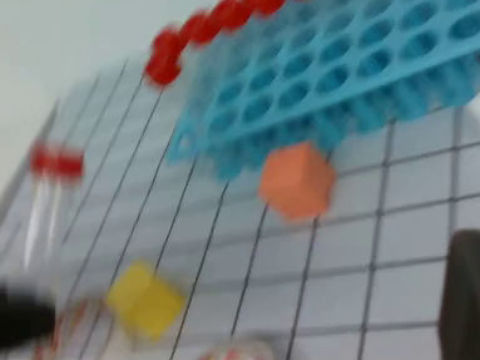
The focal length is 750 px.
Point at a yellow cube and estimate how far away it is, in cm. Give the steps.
Location: (140, 297)
Opposite edges: (118, 278), (170, 325)
Size in the image = √((170 − 118)² + (325 − 278)²) = 70 px
True size ≈ 4.7 cm
Distance = focal length × true size ÷ size in the image = 750 × 4.7 ÷ 70 = 50.4 cm
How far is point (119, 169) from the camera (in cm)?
69.1
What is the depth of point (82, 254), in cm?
63.5
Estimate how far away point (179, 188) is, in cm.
60.4
